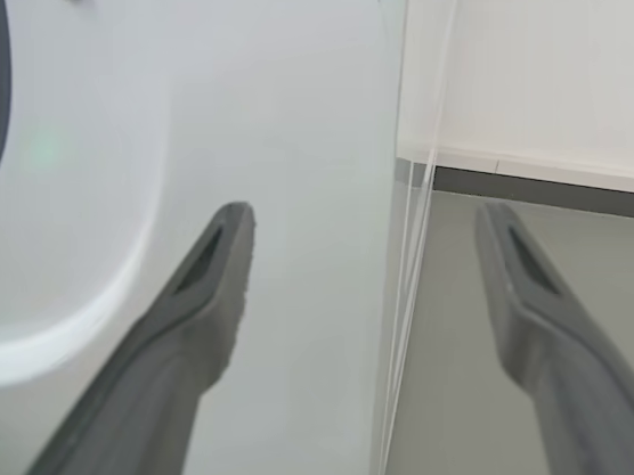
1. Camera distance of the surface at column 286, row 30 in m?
0.137 m
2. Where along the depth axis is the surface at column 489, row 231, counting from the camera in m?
0.100 m
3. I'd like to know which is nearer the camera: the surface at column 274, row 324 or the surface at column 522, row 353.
the surface at column 522, row 353
